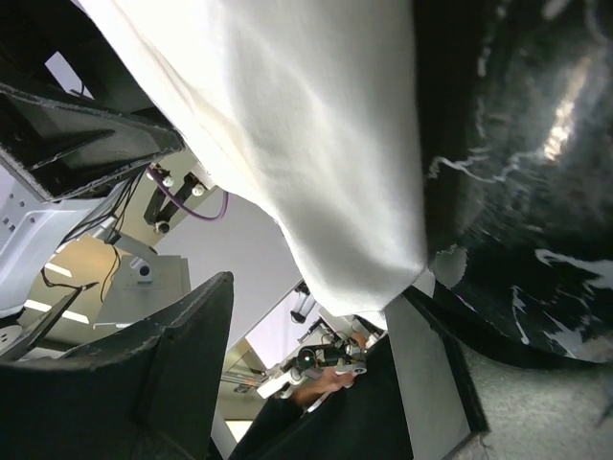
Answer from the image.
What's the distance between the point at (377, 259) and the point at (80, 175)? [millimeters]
It comes to 203 mm.

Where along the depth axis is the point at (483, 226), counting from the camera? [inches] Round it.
About 3 in.

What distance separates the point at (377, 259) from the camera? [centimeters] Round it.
Looks like 11 cm.

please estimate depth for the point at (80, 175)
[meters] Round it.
Depth: 0.23 m.

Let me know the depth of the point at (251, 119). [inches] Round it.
3 in, roughly.

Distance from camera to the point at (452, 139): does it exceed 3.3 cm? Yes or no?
yes

